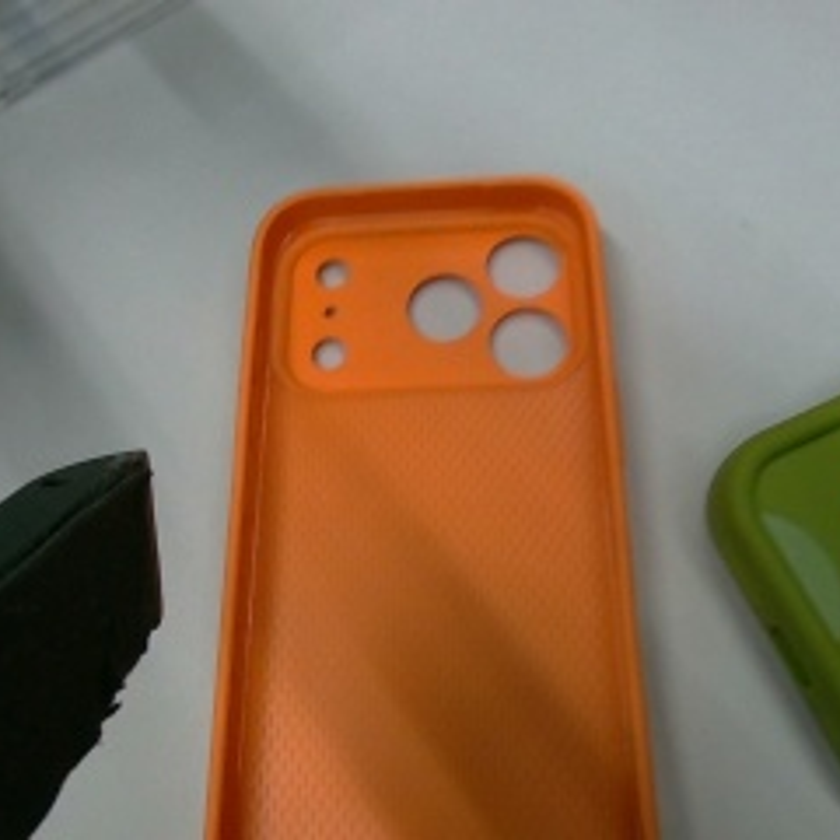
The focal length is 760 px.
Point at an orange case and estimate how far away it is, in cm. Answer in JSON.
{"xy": [439, 526], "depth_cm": 15.2}
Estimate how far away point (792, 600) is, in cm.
13.2
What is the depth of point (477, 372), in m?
0.16
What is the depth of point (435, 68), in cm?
19.8
